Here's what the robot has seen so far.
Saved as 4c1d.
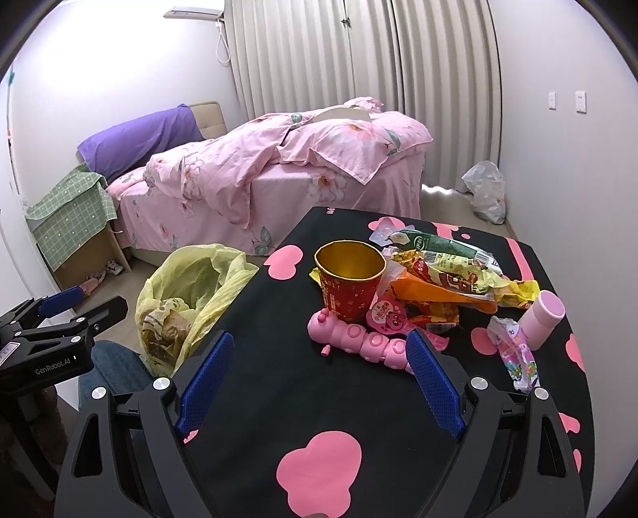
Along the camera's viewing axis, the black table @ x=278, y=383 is 23 cm out.
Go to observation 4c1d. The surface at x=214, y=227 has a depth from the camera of 84 cm.
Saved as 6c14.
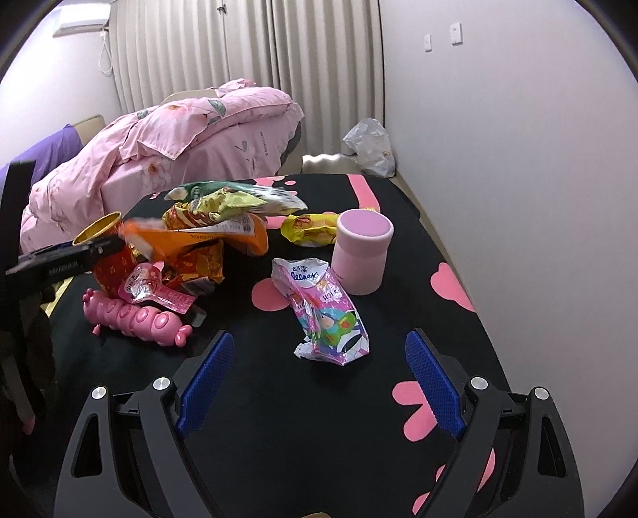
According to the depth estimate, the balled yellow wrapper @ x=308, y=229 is 27 cm from the camera.
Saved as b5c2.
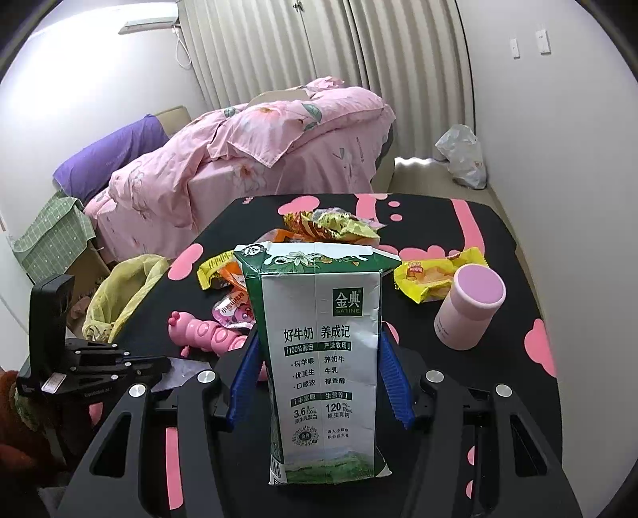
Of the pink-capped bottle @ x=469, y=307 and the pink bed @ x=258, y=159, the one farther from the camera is the pink bed.
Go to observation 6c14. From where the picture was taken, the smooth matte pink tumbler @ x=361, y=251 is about 20 cm away.
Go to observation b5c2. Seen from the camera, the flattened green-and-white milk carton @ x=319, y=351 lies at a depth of 11 cm.
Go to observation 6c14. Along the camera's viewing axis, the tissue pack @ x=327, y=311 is 19 cm out.
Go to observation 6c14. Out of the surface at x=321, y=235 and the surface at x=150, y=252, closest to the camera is the surface at x=150, y=252.
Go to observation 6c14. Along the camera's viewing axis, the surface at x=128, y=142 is 45 cm out.
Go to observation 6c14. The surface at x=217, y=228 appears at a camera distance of 19 cm.
